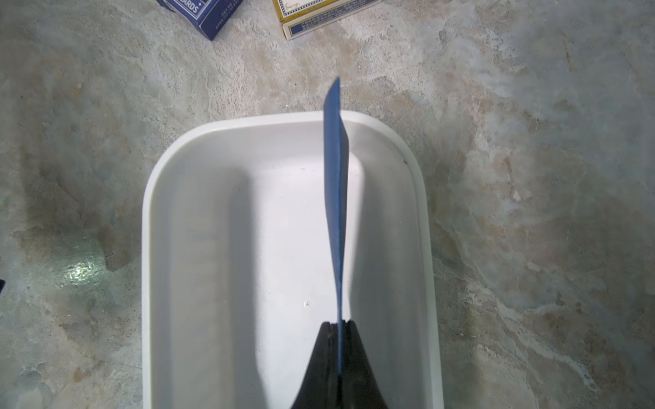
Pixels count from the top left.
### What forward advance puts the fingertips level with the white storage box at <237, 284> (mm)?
Roughly 80mm.

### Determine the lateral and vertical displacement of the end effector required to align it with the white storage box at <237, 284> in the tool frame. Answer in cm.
It's 8cm to the left and 6cm down.

